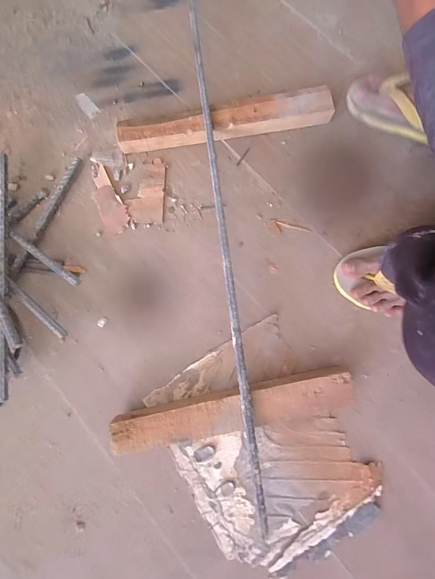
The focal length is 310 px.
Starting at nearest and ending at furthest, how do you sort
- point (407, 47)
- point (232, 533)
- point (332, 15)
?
1. point (407, 47)
2. point (232, 533)
3. point (332, 15)

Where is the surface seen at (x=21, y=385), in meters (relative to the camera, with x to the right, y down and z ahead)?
(-0.285, 0.131, 0.489)

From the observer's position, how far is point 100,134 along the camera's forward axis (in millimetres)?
519

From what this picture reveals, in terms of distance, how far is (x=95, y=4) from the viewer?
1.776 feet

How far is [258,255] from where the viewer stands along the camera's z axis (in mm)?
493

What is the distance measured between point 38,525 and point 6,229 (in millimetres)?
412

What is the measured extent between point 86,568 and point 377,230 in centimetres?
62.5

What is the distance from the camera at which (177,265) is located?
49.5 cm

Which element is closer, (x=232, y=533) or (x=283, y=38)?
(x=232, y=533)

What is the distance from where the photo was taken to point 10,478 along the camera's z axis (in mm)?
485

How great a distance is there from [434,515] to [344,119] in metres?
0.60

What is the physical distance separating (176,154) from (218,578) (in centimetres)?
60.8

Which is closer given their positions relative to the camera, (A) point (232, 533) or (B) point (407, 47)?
(B) point (407, 47)

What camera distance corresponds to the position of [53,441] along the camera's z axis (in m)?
0.48

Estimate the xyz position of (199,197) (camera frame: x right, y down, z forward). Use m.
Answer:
(-0.029, -0.162, 0.504)

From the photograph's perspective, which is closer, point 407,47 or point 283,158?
point 407,47

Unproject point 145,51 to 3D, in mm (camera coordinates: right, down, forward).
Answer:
(-138, -463, 534)

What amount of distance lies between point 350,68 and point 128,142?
42.9cm

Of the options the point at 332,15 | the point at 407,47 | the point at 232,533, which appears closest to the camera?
the point at 407,47

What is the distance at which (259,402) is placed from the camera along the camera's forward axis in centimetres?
43.6

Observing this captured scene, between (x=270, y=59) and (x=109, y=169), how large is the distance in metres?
0.37

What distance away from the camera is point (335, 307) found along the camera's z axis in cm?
48.0

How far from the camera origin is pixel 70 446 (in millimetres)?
483
